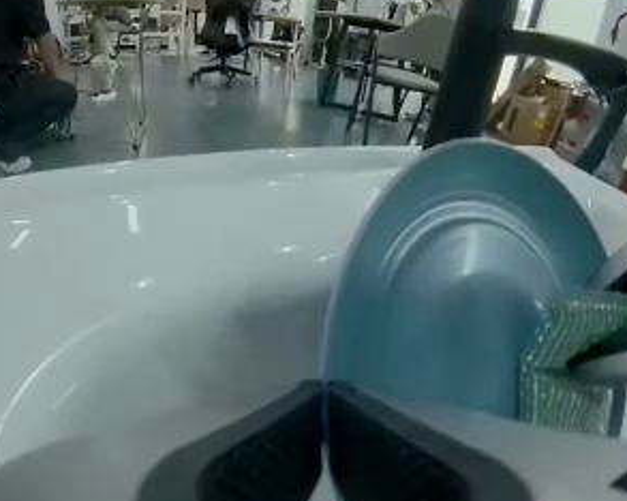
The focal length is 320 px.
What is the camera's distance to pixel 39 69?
110.4 cm

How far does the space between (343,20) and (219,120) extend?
1.132 m

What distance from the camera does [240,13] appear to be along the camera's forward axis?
2.350 meters

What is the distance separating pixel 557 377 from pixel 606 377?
2.9 cm

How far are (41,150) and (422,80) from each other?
6.677ft

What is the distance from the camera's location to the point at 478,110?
0.184 meters

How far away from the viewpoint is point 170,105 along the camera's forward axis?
6.489 ft

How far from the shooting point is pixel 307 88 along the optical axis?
119.17 inches

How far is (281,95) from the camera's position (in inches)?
103.69

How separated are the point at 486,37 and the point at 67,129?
1805mm

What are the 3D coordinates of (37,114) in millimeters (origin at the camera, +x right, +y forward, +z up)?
(-1223, 1099, 572)

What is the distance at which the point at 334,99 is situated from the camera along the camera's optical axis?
2556 millimetres

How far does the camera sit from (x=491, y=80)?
172 millimetres

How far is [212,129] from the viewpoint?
1.704m

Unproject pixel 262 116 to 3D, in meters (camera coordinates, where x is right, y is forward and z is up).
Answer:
(-0.346, 2.017, 0.884)

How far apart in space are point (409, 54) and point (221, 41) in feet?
6.059

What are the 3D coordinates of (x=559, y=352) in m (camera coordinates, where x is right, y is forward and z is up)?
(0.143, 0.159, -0.062)

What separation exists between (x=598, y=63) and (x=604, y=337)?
15.7cm
